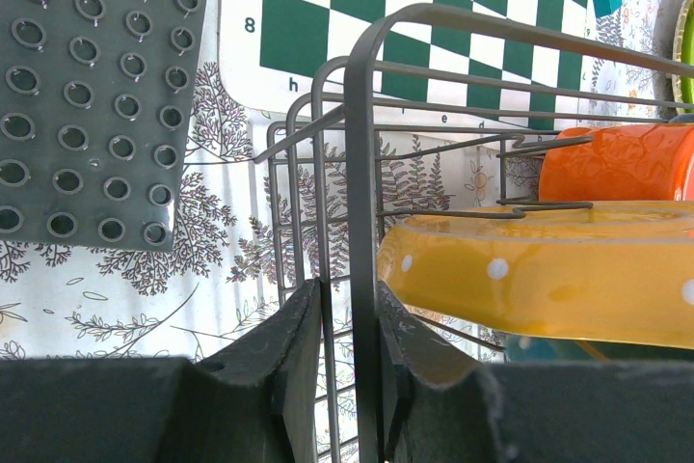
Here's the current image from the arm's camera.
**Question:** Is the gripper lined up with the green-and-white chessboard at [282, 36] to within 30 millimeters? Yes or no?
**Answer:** No

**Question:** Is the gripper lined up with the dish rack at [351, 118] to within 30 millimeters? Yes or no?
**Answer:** No

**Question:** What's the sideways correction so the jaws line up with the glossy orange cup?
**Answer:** 180 millimeters right

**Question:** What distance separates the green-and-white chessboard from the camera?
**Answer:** ~202 millimeters

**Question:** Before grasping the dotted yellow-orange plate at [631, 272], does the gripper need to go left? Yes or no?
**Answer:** No

